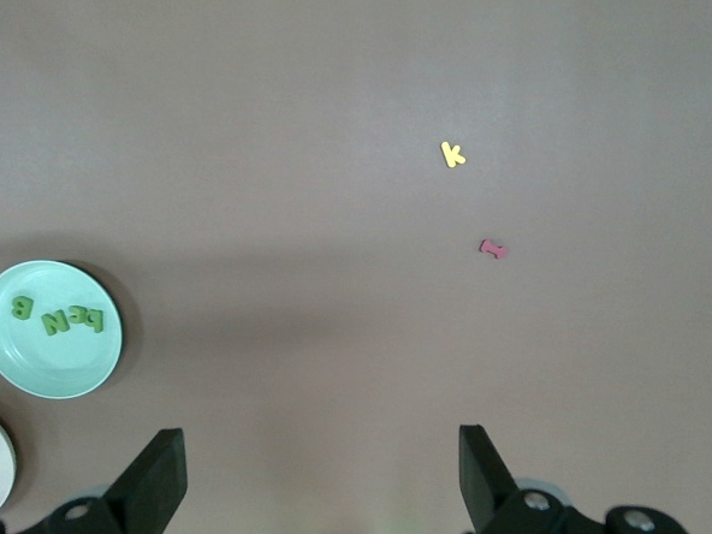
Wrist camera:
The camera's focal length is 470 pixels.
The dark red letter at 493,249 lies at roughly 0.62 metres from the camera.
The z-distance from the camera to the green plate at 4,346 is 0.65 metres.
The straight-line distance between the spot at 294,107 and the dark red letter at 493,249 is 0.32 metres.
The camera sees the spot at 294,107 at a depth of 0.60 metres.
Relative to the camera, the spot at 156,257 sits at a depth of 0.64 metres.
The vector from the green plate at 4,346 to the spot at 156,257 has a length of 0.26 metres.
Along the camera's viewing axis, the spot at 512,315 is 0.64 metres out.
